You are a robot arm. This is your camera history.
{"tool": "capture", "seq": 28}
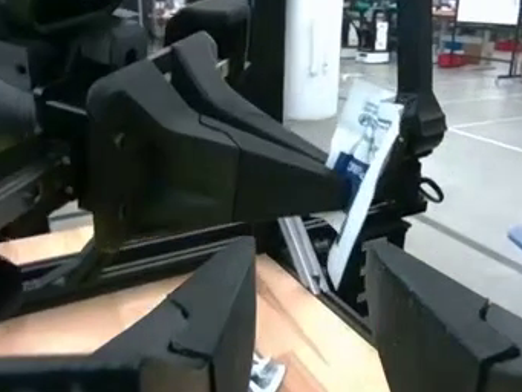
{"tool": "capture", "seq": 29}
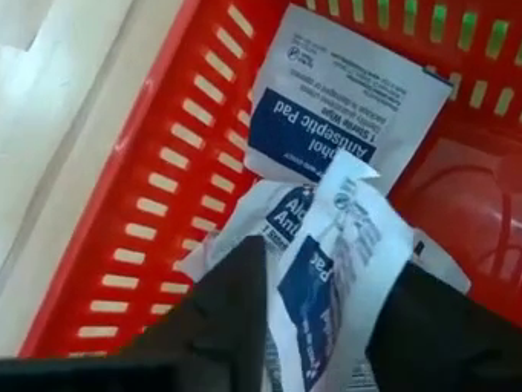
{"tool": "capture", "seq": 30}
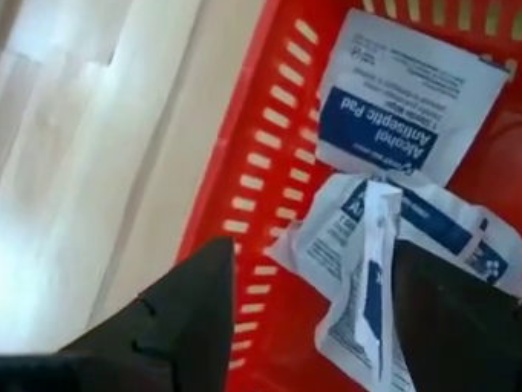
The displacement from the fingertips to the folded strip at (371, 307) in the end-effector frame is 1.8 centimeters right, 2.9 centimeters down and 2.3 centimeters forward.
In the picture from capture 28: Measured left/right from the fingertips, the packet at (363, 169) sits 1.7 centimeters right.
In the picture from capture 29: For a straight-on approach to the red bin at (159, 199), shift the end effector 4.0 centimeters left and 0.3 centimeters up.
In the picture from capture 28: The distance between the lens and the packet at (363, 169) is 14.9 centimeters.
